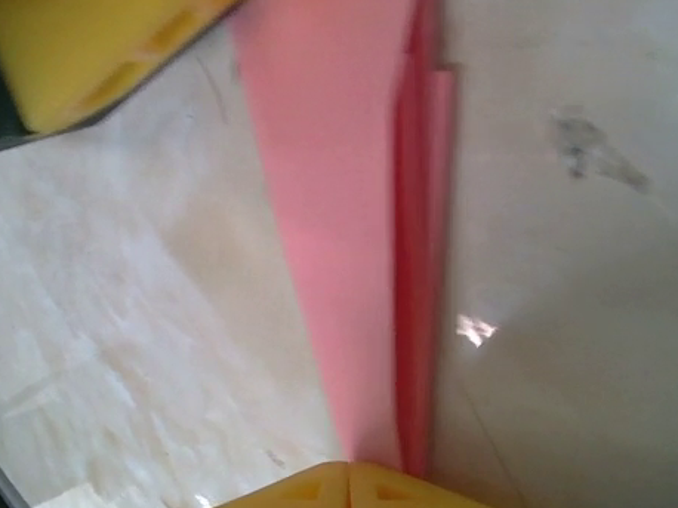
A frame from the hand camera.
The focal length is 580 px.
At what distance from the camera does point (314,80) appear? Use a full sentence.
The distance from the camera to point (314,80) comes out to 86 mm.
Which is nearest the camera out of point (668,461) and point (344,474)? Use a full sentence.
Between point (344,474) and point (668,461), the nearer to the camera turns out to be point (668,461).
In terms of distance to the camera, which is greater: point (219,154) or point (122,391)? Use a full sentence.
Between point (219,154) and point (122,391), the object deeper in the scene is point (122,391).
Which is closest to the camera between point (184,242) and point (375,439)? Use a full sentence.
Looking at point (184,242) and point (375,439), the camera sits closer to point (375,439).
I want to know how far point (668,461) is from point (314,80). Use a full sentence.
The direct distance between point (668,461) and point (314,80) works out to 67 mm.
